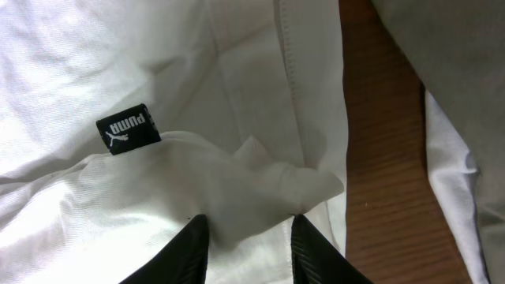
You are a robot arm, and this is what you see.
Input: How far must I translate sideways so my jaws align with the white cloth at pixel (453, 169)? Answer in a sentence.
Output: Centering the tool tip on the white cloth at pixel (453, 169) calls for a sideways translation of 3.6 in right.
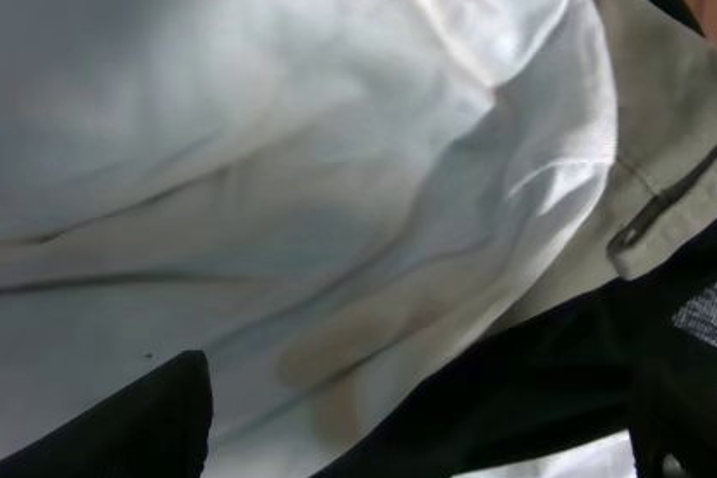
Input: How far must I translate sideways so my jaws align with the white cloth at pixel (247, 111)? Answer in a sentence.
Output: Centering the tool tip on the white cloth at pixel (247, 111) calls for a sideways translation of 1.4 in left.
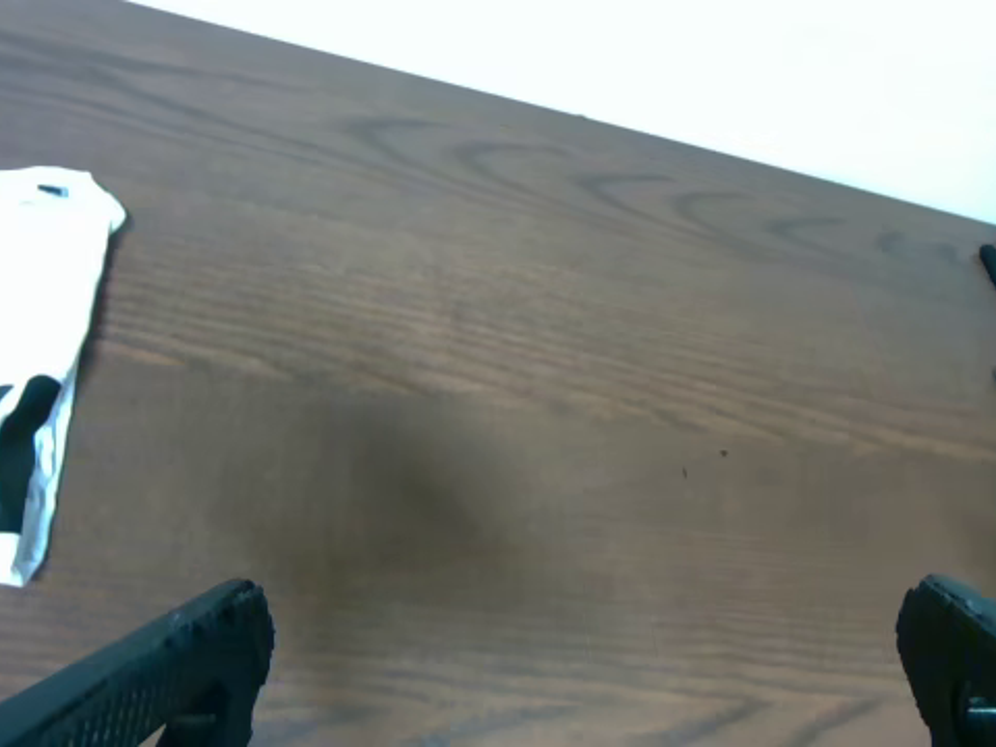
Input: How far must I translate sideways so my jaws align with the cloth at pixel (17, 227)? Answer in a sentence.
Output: Centering the tool tip on the cloth at pixel (17, 227) calls for a sideways translation of 12.4 in left.
